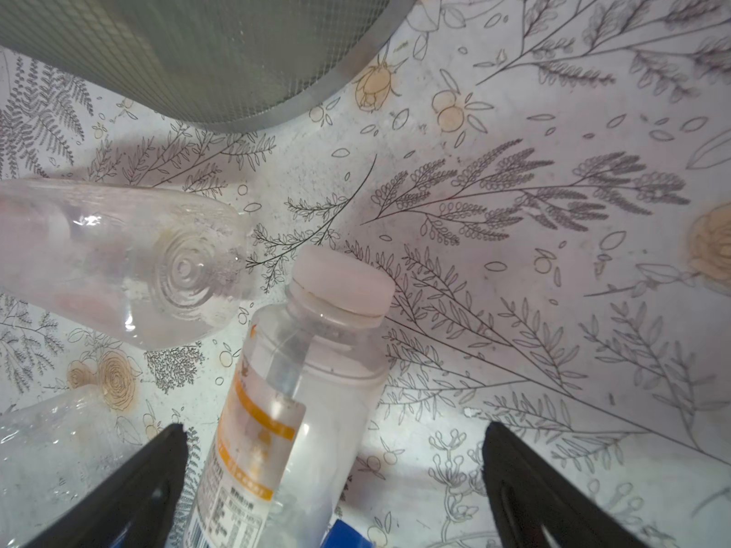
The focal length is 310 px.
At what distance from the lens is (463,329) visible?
5.50 inches

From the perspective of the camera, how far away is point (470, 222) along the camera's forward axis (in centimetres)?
13.7

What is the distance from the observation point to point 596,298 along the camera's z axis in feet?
0.42

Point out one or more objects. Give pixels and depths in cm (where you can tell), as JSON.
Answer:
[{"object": "blue cap", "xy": [346, 533]}, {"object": "clear bottle", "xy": [102, 261]}, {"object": "white-capped bottle", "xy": [305, 380], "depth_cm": 10.2}]

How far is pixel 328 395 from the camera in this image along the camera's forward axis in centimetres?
10.7

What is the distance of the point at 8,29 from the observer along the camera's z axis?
0.08m

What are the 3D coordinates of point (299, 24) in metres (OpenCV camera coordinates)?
(-0.024, -0.082, 0.105)

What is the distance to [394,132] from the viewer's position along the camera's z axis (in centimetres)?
14.3

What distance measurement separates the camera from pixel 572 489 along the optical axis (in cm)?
7.4

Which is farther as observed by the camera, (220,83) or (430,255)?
(430,255)

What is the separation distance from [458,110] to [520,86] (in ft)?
0.08

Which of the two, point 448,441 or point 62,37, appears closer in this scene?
point 62,37

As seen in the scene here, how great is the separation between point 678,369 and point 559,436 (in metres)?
0.05

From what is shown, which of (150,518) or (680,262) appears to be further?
(680,262)

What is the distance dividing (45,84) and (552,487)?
14.32 inches

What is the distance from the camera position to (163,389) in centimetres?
18.9

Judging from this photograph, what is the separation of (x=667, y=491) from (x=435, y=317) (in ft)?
0.32

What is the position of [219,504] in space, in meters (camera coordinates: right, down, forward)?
(-0.054, 0.078, 0.108)
